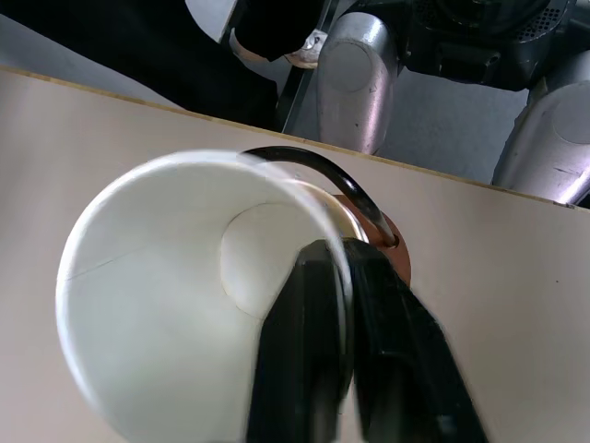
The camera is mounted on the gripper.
Is the camera closer to pixel 239,309 than to pixel 493,29? Answer yes or no. -> yes
How far is pixel 437,188 from me, looking through this camera, in inches? Answer in a sentence. -> The camera's distance to pixel 437,188 comes out to 9.6 inches.
Distance to pixel 480,74 exceeds distance to pixel 318,296 by how much, in inches? Answer in a sentence. -> Taking pixel 318,296 as the reference, pixel 480,74 is farther away by 12.8 inches.
Please compare pixel 236,210 and pixel 518,156 and say which is nearer to the camera. Answer in a sentence. -> Of pixel 236,210 and pixel 518,156, the one in front from the camera's view is pixel 236,210.
